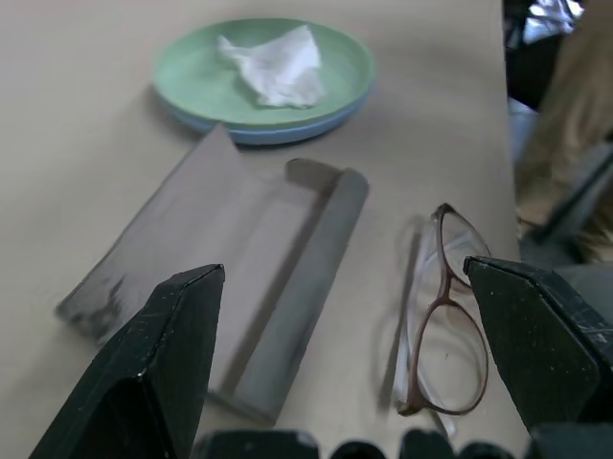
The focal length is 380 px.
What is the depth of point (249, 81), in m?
0.313
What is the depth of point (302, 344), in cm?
17.0
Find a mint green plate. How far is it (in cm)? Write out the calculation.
Location: (203, 85)
Edges: (154, 73), (374, 73)
Span in the image = 374 − 154 = 220 px
True span ≈ 17.6 cm
Distance = focal length × true span / span in the image = 380 × 17.6 / 220 = 30.4 cm
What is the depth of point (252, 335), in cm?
19.2
